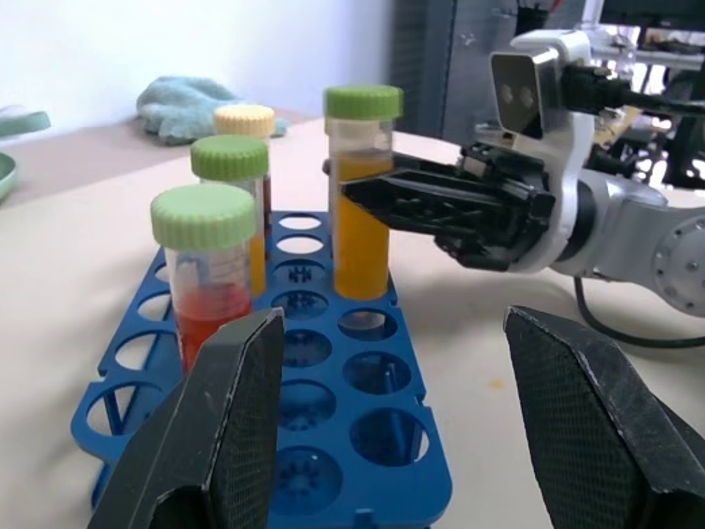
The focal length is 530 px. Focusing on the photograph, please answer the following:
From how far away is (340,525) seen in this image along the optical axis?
153 mm

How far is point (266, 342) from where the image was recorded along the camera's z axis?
0.088 meters

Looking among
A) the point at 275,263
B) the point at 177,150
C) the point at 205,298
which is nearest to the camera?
the point at 205,298

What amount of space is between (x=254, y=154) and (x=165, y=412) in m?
0.180

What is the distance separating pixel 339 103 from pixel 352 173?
0.032 meters

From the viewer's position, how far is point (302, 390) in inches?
8.42

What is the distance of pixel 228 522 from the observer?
63mm

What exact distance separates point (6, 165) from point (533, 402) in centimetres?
54.9

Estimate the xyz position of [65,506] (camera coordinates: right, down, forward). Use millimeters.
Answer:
(-112, 95, 201)

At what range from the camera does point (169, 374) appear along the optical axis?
209 mm

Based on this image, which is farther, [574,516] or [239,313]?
[239,313]

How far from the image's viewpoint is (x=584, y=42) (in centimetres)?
25.6

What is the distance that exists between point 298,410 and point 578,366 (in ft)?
0.489

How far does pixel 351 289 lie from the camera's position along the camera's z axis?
26.8 cm

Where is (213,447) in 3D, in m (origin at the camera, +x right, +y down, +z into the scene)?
(-0.016, 0.022, 0.062)

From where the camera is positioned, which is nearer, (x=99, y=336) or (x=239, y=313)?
(x=239, y=313)

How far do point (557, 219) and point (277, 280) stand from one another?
0.149 meters

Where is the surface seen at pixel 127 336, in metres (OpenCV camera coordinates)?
(-0.099, 0.032, 0.229)

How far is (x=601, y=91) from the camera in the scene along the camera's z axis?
0.797ft

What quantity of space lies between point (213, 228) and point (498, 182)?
0.159 m

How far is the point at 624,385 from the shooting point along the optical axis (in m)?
0.070

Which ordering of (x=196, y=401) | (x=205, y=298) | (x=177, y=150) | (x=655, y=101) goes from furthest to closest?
(x=177, y=150) → (x=655, y=101) → (x=205, y=298) → (x=196, y=401)

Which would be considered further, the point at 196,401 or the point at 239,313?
the point at 239,313
